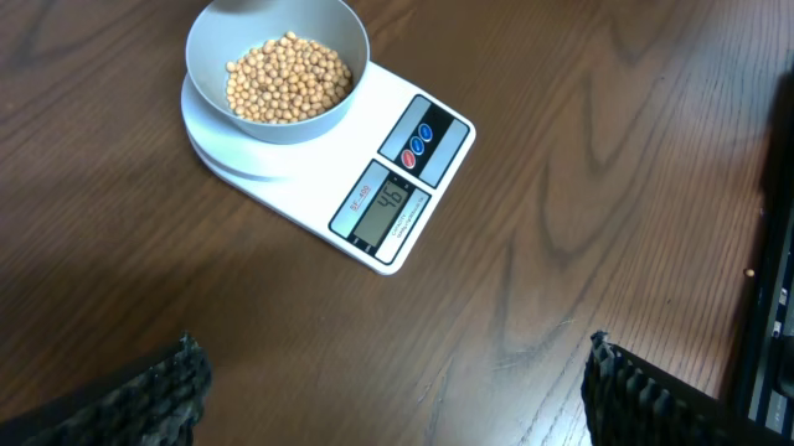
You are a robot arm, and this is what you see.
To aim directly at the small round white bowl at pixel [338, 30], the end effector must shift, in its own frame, up.
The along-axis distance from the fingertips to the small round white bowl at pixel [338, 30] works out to 10.6 in.
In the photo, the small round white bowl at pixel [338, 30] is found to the left of the gripper.
